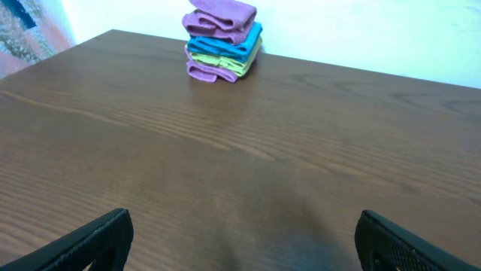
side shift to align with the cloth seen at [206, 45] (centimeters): left by 7
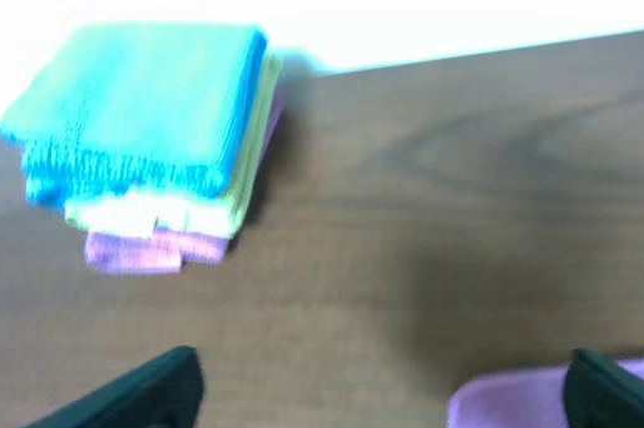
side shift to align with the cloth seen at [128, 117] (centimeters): left by 16
